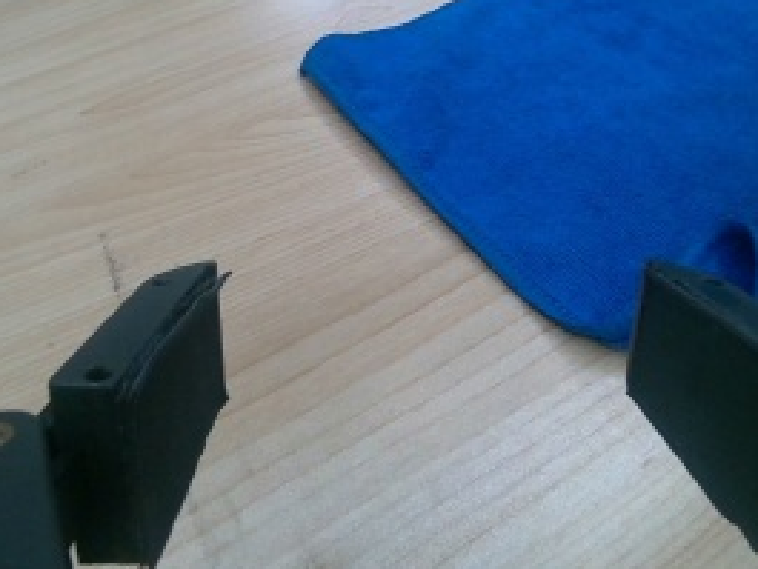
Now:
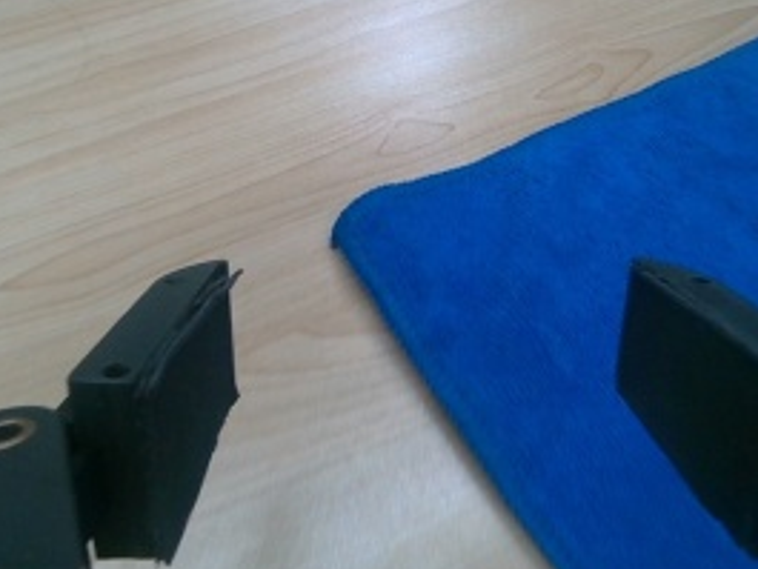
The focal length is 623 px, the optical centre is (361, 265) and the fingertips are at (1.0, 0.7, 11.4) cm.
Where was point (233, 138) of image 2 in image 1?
[235, 27]
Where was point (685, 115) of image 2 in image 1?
out of view
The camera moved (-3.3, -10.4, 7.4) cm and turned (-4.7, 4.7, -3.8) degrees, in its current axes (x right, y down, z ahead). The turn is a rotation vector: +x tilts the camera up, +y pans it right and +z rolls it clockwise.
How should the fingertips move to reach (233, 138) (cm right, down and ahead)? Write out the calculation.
Same point in image 1: (235, 27)
Lens distortion: small
With the camera's turn undone = (235, 27) rotated by (4.7, -4.7, 3.8) degrees = (194, -49)
Disparity in y = -49 − 138 = -187 px
Pixels from centre = -49 − 265 = -314 px
Depth = (focal length × move down − pixels from centre × move ahead) / disparity = (623 × (-10.4) − (-314) × 7.4) / (-187) = (-6479.2 − (-2323.6)) / (-187) = -4155.6 / (-187) = 22.2 cm
Right of the camera = (x − centre x) × depth / focal length = (233 − 361) × 22.2 / 623 = -4.6 cm
Down from the camera = (y − centre y) × depth / focal length = (138 − 265) × 22.2 / 623 = -4.5 cm
Offset = (right, down, depth) − fingertips = (-4.6, -4.5, 22.2) − (1.0, 0.7, 11.4) = (-5.6, -5.2, 10.8) cm
If I closed now, would that point be between the fingertips? no
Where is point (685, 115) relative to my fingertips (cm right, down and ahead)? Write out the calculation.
Same point in image 1: out of view, so can't triangulate
Depth ≈ 22.9 cm
Right of the camera = (x − centre x) × depth / focal length = (685 − 361) × 22.9 / 623 = 11.9 cm
Down from the camera = (y − centre y) × depth / focal length = (115 − 265) × 22.9 / 623 = -5.5 cm
Offset = (right, down, depth) − fingertips = (11.9, -5.5, 22.9) − (1.0, 0.7, 11.4) = (10.9, -6.2, 11.5) cm
If I closed now, would that point be between the fingertips? no
